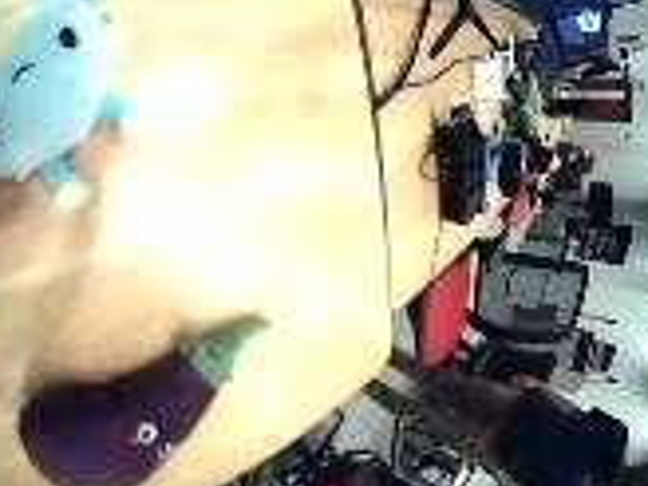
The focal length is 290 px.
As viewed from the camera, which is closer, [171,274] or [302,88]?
[171,274]

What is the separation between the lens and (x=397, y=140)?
0.420 metres

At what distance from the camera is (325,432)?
1373 mm

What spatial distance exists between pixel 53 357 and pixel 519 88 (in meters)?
1.172

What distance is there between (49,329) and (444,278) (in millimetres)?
1185

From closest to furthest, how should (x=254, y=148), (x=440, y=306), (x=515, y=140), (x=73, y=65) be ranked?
1. (x=73, y=65)
2. (x=254, y=148)
3. (x=515, y=140)
4. (x=440, y=306)

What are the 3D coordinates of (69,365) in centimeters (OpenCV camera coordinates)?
(-18.5, 10.5, 17.0)

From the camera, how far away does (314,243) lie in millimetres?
295

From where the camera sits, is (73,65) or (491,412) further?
(491,412)

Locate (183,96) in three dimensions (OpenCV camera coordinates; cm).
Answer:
(-10.0, -10.1, 17.7)

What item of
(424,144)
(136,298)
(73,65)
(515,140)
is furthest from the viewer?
(515,140)

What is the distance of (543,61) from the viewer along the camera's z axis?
2.590 feet

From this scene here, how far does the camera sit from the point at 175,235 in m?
0.203

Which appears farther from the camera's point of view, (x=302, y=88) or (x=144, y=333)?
(x=302, y=88)

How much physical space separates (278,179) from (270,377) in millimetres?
204

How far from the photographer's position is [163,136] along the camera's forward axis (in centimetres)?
17.7

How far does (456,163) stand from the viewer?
0.489 m

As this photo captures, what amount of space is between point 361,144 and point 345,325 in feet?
0.700

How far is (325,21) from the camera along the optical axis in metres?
0.237

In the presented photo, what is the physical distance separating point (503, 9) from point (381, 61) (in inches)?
31.49

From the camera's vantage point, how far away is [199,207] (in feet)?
0.689

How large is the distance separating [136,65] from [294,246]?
0.663 ft

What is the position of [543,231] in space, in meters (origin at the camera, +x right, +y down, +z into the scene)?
(3.320, -0.015, 3.951)
